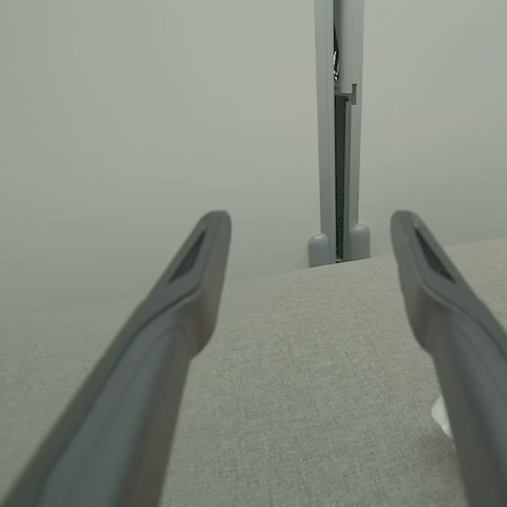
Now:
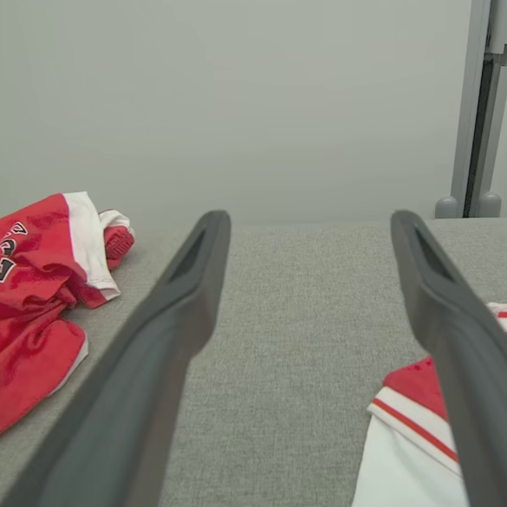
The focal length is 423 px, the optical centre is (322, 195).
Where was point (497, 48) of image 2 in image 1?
[346, 88]
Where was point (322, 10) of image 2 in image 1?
[161, 57]
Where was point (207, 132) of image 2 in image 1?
[42, 195]
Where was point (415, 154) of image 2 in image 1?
[280, 196]
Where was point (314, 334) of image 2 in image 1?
hidden
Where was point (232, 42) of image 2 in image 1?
[61, 95]
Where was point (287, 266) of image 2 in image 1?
hidden
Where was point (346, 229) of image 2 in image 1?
hidden
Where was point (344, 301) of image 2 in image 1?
hidden
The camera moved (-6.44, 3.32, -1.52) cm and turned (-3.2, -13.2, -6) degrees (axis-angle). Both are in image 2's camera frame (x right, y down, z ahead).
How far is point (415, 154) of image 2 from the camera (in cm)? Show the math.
In image 1: (280, 196)
Lens distortion: small
With the camera's turn undone = (280, 196) rotated by (3.2, 13.2, 6) degrees = (379, 173)
Shift in x = 379 - 415 = -36 px
Pixels from centre = 379 - 322 = 57 px
Depth = (focal length * move right - pixels from centre * move ahead) / shift = (423 * (-6.44) - 57 * (-1.52)) / (-36) = (-2724.12 - (-86.64)) / (-36) = -2637.48 / (-36) = 73.3 cm
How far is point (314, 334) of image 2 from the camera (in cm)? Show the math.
In image 1: hidden, so can't triangulate
Estimated depth ≈ 28.5 cm
